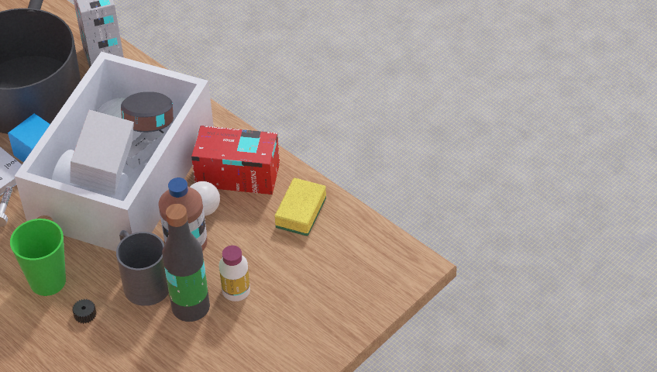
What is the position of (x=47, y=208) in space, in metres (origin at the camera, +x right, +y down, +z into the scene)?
(-0.450, 0.037, 2.463)

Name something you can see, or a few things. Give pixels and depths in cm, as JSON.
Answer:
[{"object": "box", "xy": [101, 152], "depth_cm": 241.2}]

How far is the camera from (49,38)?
8.961 ft

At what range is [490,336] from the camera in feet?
10.517

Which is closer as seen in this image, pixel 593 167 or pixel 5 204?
pixel 5 204

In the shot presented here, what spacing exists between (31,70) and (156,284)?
0.582 meters

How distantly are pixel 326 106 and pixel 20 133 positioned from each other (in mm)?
1198

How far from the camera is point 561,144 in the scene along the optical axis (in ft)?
11.660

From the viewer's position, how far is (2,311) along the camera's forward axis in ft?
7.891

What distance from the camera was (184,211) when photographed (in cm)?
222.9

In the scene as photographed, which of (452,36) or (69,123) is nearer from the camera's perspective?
(69,123)

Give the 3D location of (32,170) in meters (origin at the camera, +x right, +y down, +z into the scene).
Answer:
(-0.472, -0.025, 2.455)

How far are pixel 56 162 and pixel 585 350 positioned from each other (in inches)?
48.60

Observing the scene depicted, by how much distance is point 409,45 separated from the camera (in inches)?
148.86

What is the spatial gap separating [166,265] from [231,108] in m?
1.396

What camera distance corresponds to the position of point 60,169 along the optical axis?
248.3 centimetres

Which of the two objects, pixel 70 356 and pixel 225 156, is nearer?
pixel 70 356

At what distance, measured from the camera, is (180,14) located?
387.4 centimetres
